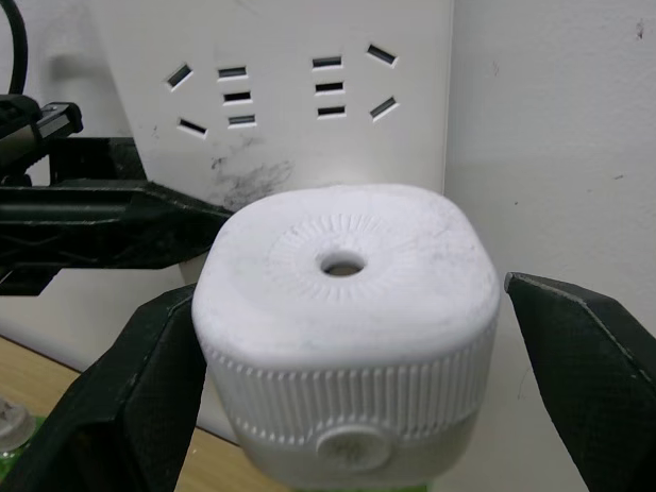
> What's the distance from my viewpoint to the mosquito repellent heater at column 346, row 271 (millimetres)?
84 mm.
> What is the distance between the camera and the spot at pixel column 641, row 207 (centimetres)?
14.2 cm.
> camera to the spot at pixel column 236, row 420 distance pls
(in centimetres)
7.6 cm.
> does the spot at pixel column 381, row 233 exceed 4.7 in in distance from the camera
No.
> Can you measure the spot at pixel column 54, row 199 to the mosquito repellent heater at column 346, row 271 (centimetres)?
8.6 cm.
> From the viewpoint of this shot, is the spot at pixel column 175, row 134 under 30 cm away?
Yes.
